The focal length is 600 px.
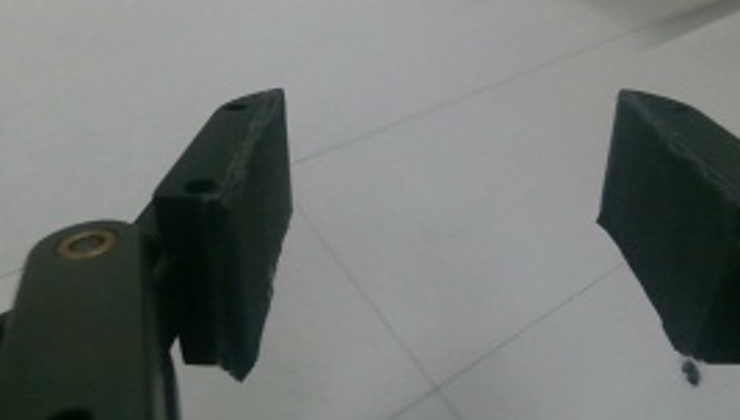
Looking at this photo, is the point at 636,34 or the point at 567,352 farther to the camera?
the point at 636,34

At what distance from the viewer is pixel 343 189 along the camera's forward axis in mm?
204

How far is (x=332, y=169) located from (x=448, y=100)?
0.200ft

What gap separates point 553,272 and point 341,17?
0.524ft

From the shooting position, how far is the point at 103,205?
0.195 meters

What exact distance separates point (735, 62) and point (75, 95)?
28.6cm

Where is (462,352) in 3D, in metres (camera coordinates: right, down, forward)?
(0.026, 0.039, 0.164)

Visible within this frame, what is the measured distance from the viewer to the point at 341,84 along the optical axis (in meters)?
0.243

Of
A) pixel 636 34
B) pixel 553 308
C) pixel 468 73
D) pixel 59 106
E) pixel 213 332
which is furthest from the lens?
pixel 636 34

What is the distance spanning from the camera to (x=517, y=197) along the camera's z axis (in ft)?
0.668

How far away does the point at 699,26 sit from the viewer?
0.288 m

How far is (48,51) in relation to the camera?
9.83 inches

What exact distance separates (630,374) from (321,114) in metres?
0.139

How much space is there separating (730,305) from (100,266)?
3.27 inches

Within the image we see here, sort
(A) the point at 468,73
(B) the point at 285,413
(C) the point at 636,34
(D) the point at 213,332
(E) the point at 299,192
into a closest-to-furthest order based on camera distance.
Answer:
(D) the point at 213,332 < (B) the point at 285,413 < (E) the point at 299,192 < (A) the point at 468,73 < (C) the point at 636,34

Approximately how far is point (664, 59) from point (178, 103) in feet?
0.700

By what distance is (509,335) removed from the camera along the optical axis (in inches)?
6.61

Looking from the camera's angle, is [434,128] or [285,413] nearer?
[285,413]

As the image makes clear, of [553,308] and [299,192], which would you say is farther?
[299,192]

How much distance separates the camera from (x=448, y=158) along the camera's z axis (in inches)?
8.48

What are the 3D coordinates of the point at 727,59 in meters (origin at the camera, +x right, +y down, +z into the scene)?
(0.169, -0.071, 0.268)

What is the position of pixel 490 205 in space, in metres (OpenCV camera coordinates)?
(0.041, -0.001, 0.201)

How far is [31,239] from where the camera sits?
185 millimetres
